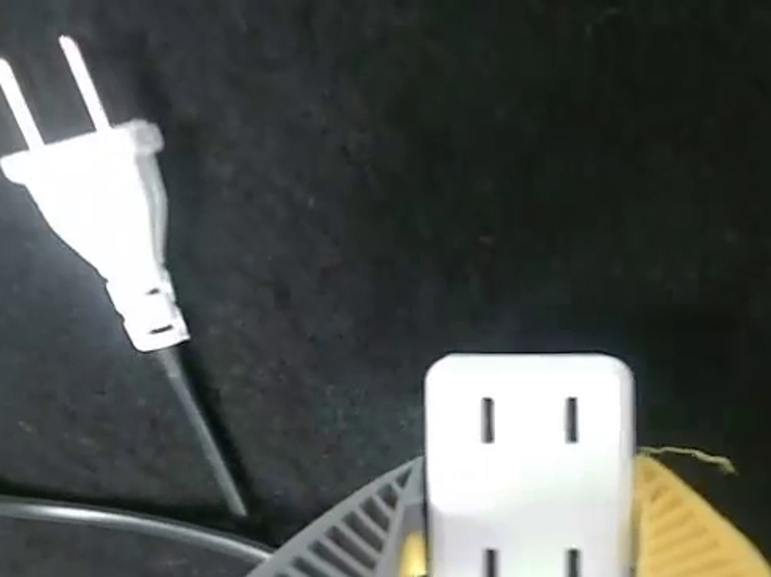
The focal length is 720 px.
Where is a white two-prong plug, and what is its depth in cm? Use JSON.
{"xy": [94, 183], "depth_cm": 12.4}
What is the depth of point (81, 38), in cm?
12.8
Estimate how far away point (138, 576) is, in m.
0.157
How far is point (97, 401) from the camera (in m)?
0.147
